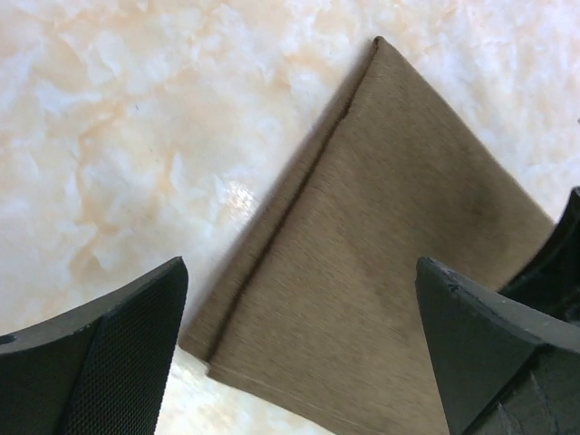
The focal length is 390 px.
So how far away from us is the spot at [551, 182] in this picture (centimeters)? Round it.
about 37 centimeters
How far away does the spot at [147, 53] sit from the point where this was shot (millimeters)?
about 209 millimeters
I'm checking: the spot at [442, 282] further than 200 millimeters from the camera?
no
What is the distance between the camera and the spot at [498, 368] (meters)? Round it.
about 0.08 meters
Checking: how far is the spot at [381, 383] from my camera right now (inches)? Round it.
about 11 inches
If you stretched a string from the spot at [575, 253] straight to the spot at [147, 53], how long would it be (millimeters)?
about 268 millimeters
